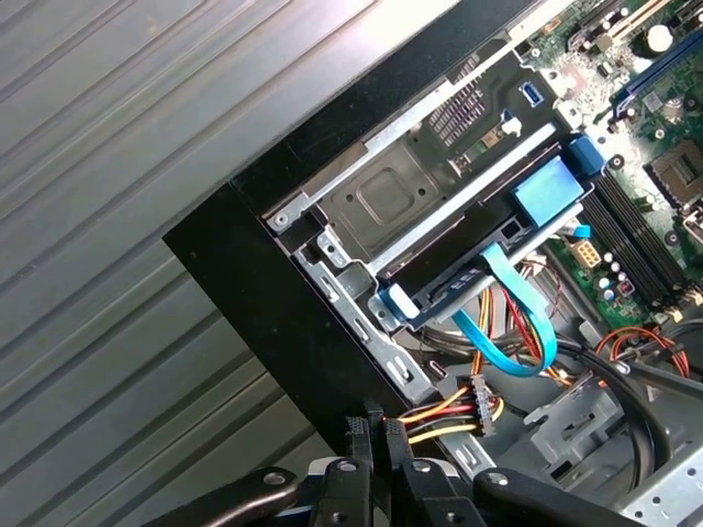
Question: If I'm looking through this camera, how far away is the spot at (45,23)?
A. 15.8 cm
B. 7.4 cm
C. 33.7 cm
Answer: C. 33.7 cm

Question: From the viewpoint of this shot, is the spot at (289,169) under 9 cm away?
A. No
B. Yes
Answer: A. No

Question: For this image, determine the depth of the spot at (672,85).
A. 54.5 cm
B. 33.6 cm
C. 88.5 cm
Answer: B. 33.6 cm

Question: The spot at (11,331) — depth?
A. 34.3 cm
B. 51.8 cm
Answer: A. 34.3 cm

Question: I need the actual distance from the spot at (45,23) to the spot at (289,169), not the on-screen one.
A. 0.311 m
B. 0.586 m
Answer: A. 0.311 m

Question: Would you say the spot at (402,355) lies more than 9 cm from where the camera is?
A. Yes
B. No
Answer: A. Yes

